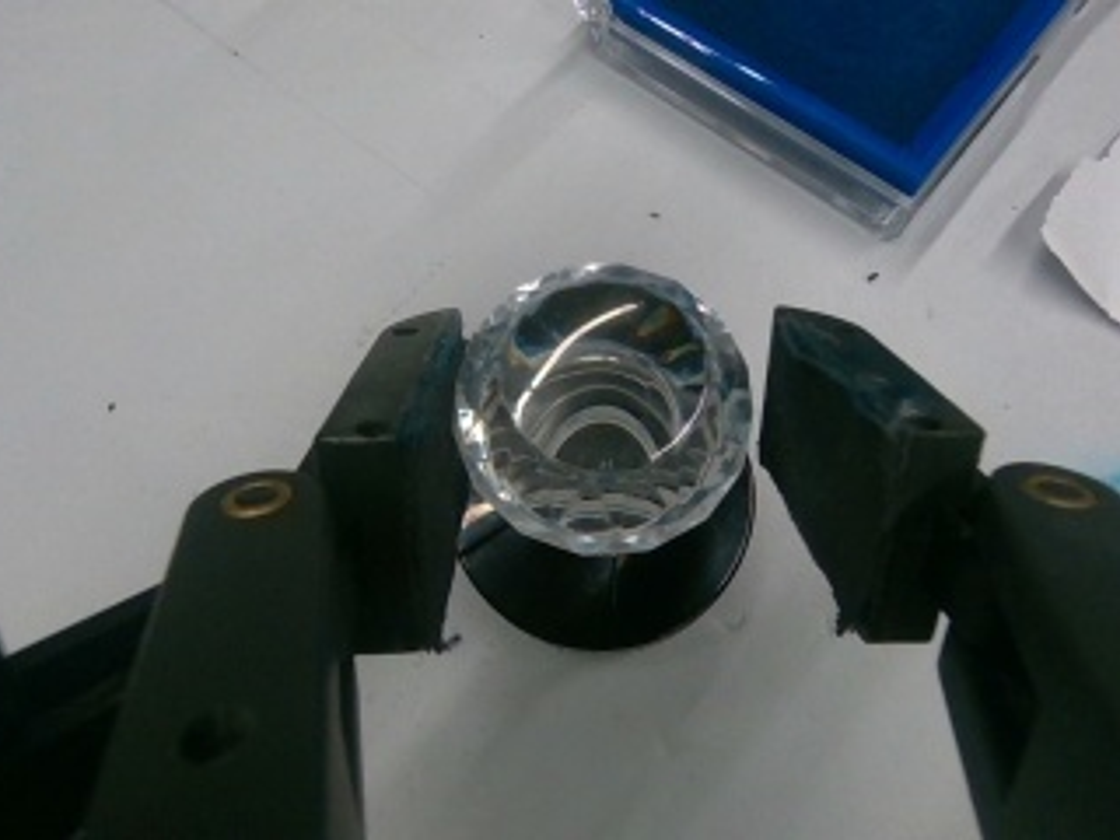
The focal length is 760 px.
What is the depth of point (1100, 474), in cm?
14.9
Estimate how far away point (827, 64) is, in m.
0.164
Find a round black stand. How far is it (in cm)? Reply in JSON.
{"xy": [589, 603], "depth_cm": 14.0}
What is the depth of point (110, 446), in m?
0.159
